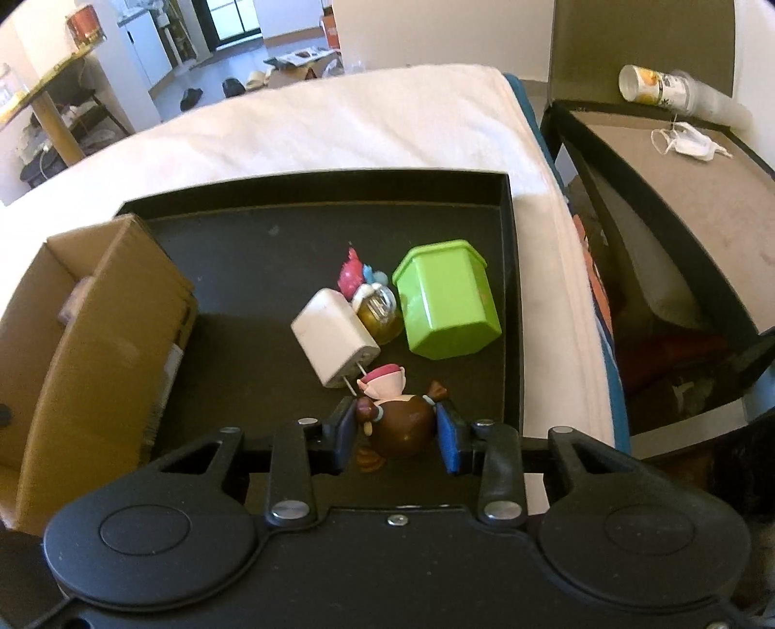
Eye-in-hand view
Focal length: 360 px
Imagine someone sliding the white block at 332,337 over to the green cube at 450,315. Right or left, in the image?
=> Right.
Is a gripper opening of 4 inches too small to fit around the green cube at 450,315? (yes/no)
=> No.
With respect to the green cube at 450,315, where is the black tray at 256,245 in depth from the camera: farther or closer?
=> Farther.
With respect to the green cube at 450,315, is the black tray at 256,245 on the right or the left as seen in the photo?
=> Left.
